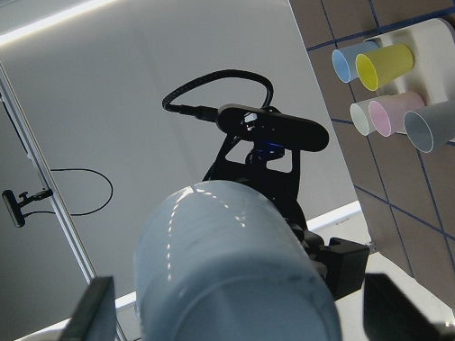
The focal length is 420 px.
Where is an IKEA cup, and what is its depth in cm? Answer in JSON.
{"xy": [378, 67], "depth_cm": 77.4}
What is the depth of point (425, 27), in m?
0.714
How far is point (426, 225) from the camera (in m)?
1.001
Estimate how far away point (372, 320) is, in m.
0.137
